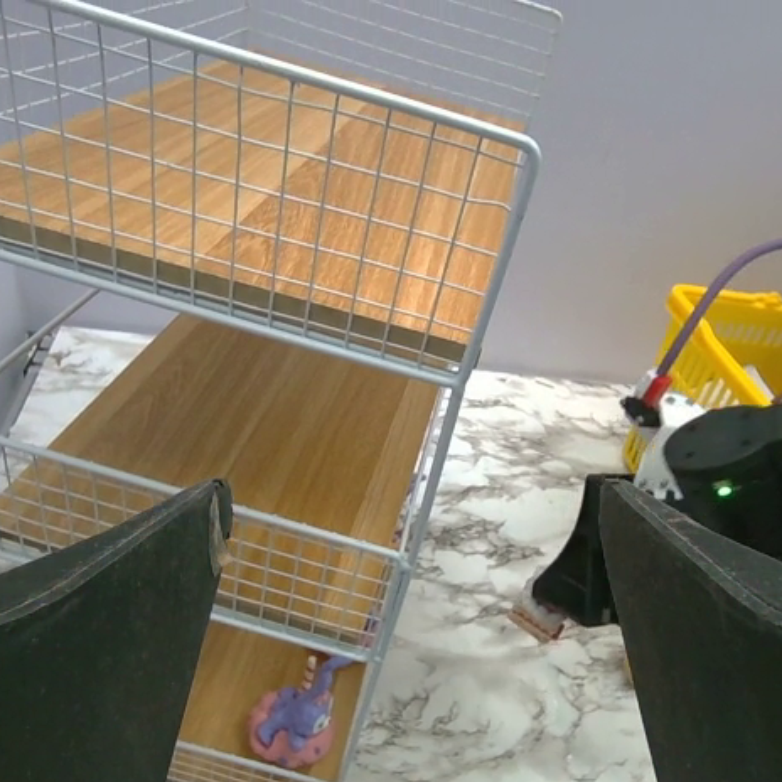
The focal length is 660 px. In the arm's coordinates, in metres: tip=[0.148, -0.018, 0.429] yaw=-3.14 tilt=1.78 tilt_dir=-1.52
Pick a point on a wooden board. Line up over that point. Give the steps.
Wooden board: pixel (314, 437)
Where the gripper would land: (410, 501)
Gap right in the picture ≈ -0.033 m
Gap up in the picture ≈ 0.200 m
Picture right, in the arm's axes = (cos(yaw), sin(yaw)) = (cos(-3.14), sin(-3.14)) = (-1.000, -0.002)
Picture up, in the arm's axes = (-sin(yaw), cos(yaw)) = (0.002, -1.000)
Move = gap right * picture right + gap up * picture up = -0.033 * (-1.000, -0.002) + 0.200 * (0.002, -1.000) = (0.033, -0.200) m
New position = tip + move = (0.148, -0.018) + (0.033, -0.200) = (0.181, -0.218) m
Length of the move = sqrt(0.033^2 + (-0.200)^2) = 0.203 m
Lined up to begin with (within 0.02 m)? 0.203 >= 0.02, so no
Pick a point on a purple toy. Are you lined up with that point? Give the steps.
Purple toy: pixel (292, 733)
Where the gripper would land: (410, 501)
Gap right in the picture ≈ -0.012 m
Gap up in the picture ≈ 0.115 m (measured parallel to the ground, though from here the point appears below the landing spot)
Picture right, in the arm's axes = (cos(yaw), sin(yaw)) = (cos(-3.14), sin(-3.14)) = (-1.000, -0.002)
Picture up, in the arm's axes = (-sin(yaw), cos(yaw)) = (0.002, -1.000)
Move = gap right * picture right + gap up * picture up = -0.012 * (-1.000, -0.002) + 0.115 * (0.002, -1.000) = (0.012, -0.115) m
New position = tip + move = (0.148, -0.018) + (0.012, -0.115) = (0.160, -0.133) m
Length of the move = sqrt(0.012^2 + (-0.115)^2) = 0.116 m
Lined up (within 0.02 m)? 0.116 >= 0.02, so no
